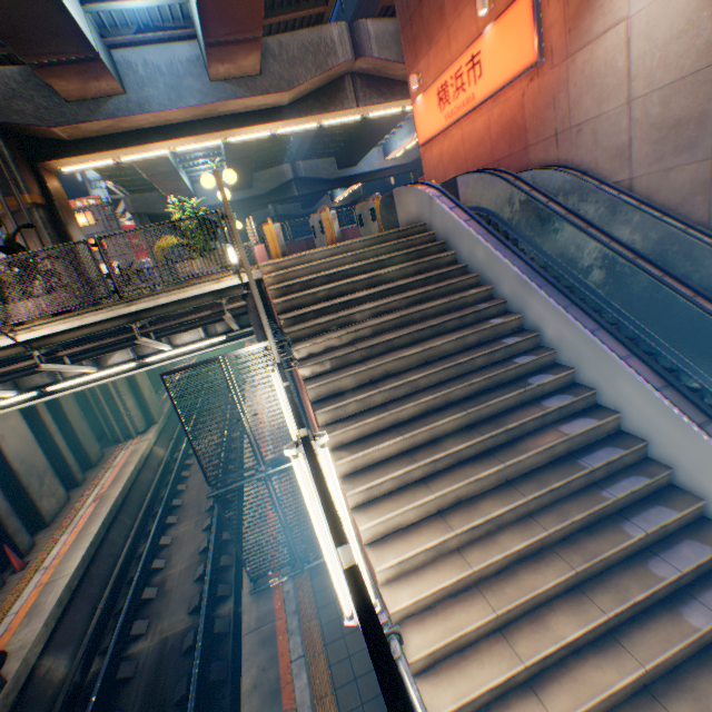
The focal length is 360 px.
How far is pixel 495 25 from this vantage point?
987 centimetres

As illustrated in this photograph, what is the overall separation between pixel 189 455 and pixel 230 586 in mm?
9121

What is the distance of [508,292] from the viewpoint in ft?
21.1

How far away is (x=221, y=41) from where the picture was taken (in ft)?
41.2

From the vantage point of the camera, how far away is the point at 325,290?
703 cm

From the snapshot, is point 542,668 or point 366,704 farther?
point 366,704

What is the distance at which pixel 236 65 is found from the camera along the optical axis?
14164 mm

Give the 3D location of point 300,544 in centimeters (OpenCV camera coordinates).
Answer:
(-128, 437, 825)

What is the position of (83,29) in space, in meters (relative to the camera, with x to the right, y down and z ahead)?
(-8.05, -9.67, 10.54)

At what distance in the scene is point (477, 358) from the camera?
5828mm

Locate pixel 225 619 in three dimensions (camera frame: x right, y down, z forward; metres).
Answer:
(-3.03, 6.09, 8.24)

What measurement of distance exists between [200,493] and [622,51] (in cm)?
1746

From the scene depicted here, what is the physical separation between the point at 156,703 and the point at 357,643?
4557 mm

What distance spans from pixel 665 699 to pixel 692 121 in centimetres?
905

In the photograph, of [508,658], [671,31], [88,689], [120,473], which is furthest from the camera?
[120,473]

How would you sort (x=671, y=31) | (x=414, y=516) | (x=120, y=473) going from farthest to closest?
(x=120, y=473)
(x=671, y=31)
(x=414, y=516)

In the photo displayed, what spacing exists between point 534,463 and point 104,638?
1081 cm

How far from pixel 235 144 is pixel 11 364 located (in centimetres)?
2002

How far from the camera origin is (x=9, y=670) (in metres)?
7.05

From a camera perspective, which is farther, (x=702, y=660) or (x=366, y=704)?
(x=366, y=704)

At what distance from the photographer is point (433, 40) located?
12688 mm

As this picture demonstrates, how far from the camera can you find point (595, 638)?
366cm
